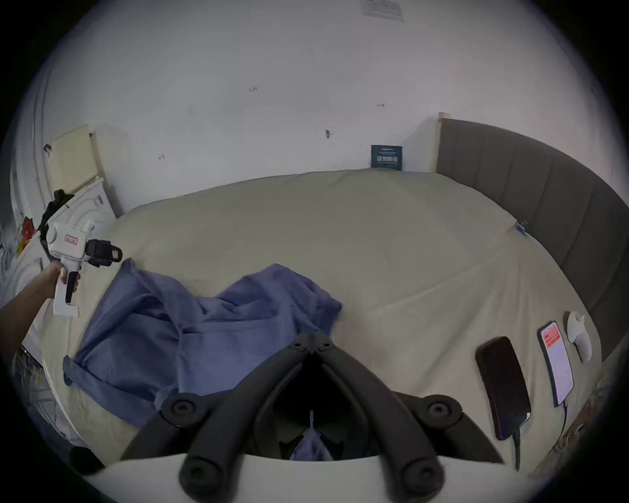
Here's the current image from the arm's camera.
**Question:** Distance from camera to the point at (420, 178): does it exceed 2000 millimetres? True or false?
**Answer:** false

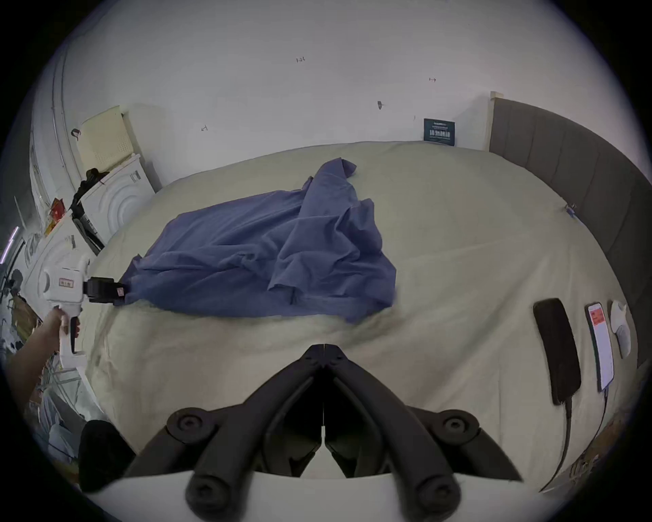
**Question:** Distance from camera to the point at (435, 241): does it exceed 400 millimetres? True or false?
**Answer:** false

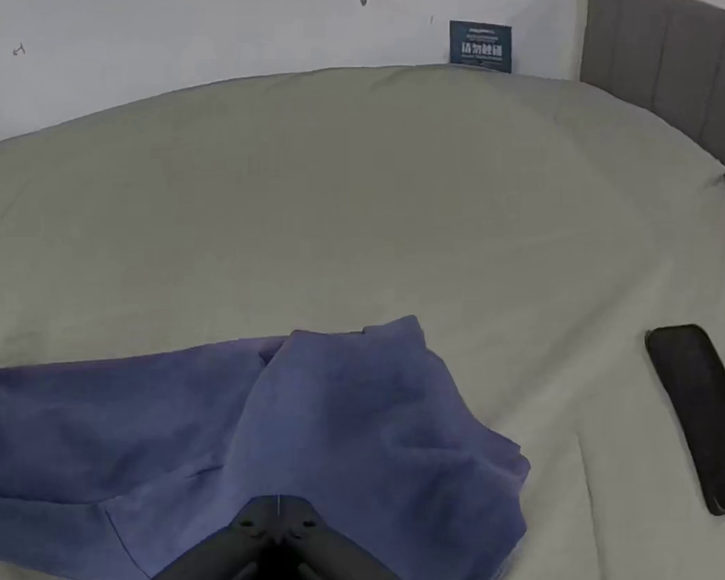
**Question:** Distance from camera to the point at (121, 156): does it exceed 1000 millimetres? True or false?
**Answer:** false

